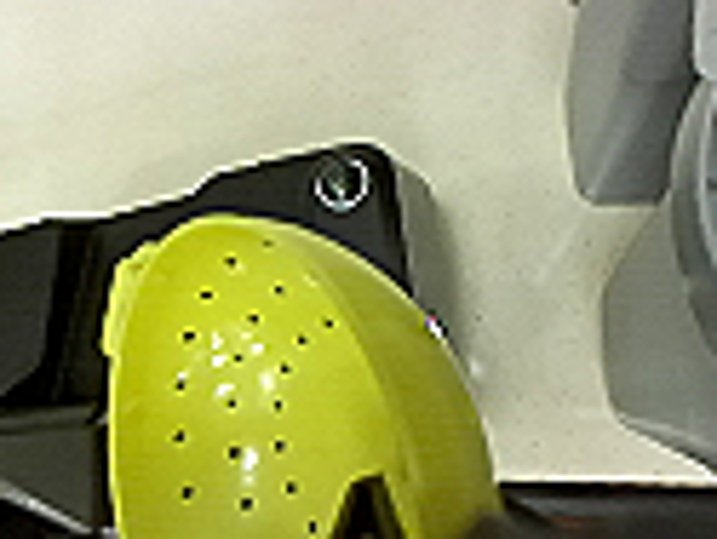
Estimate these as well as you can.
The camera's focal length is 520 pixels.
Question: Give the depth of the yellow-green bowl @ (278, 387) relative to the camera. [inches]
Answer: 7.7in

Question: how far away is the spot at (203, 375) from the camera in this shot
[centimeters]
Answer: 20.0cm

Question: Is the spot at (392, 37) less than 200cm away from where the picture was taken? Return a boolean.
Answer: true

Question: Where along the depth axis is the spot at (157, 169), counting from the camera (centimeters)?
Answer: 95.7cm

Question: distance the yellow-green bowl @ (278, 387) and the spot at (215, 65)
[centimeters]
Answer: 92.5cm

